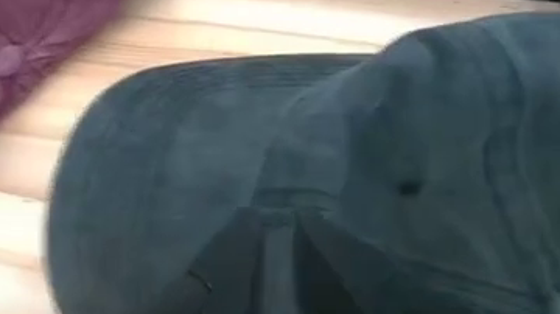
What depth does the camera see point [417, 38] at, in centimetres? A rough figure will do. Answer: 18 centimetres from the camera.
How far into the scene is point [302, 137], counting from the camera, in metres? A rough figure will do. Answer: Depth: 0.18 metres.
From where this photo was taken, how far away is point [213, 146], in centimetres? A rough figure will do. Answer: I'd estimate 18 centimetres.
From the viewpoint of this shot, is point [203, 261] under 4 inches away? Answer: yes
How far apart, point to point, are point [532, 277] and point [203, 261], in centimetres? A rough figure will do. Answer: My estimate is 15 centimetres.
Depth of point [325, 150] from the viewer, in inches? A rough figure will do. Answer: Roughly 7 inches.
